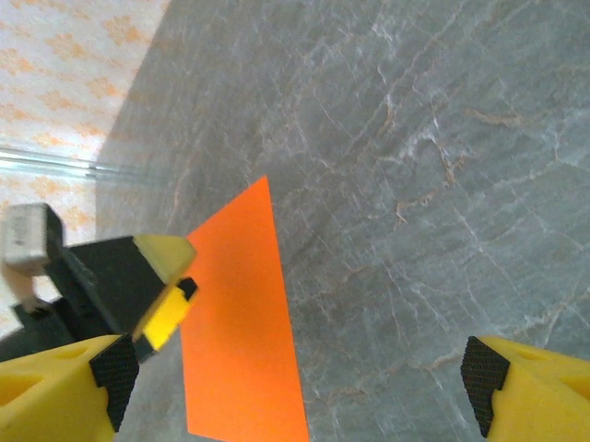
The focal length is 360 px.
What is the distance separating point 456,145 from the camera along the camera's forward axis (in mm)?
157

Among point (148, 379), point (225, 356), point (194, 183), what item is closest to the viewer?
point (225, 356)

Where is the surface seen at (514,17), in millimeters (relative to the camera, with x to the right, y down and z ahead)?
(86, -80, 141)

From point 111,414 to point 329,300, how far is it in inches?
5.57

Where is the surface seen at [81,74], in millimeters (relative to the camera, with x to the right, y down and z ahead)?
(-361, -240, 594)

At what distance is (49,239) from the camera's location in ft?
0.804

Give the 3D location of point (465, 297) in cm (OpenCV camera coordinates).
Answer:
(6.9, 3.3, 15.0)

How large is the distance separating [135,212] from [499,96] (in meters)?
0.508

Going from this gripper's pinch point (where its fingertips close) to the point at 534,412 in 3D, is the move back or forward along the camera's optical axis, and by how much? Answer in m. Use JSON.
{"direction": "back", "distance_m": 0.026}

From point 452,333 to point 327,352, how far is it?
0.080 m

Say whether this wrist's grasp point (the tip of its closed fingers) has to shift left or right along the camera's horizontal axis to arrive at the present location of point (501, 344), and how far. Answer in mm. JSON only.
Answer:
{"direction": "right", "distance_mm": 46}

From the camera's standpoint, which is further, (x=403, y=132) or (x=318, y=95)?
(x=318, y=95)

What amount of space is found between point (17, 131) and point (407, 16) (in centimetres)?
80.9

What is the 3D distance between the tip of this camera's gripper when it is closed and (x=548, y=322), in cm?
9.4

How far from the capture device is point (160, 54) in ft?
1.622

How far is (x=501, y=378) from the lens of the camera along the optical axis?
0.256ft

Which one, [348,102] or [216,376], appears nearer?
[348,102]

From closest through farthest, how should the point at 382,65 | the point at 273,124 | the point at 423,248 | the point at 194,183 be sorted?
the point at 423,248 → the point at 382,65 → the point at 273,124 → the point at 194,183

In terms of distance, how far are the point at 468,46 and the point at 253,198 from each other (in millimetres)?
177

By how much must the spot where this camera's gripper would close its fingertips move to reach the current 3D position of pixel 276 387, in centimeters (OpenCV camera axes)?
(-1.6, 8.1, 15.2)

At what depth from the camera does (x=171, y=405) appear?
1.260ft

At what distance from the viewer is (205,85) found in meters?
0.370

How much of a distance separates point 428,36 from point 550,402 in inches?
6.37

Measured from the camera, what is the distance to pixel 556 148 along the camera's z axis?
128mm

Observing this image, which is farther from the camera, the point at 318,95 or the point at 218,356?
the point at 218,356

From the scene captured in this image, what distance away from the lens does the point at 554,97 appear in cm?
12.9

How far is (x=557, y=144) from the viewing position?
12.8 centimetres
